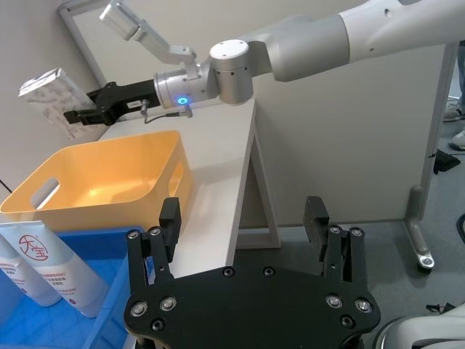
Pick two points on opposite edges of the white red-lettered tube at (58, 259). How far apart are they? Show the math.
True size ≈ 5.4 cm
Opposite edges: (42, 276), (70, 248)
Apparent size = sqrt((70 - 42)^2 + (276 - 248)^2) = 40 px
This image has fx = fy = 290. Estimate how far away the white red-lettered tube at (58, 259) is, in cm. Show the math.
Depth = focal length * true size / apparent size = 290 * 5.4 / 40 = 39.1 cm
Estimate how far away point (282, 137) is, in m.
0.956
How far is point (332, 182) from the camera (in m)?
1.052
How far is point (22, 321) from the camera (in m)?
0.462
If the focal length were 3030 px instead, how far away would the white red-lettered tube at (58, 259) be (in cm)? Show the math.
Depth = focal length * true size / apparent size = 3030 * 5.4 / 40 = 409.1 cm
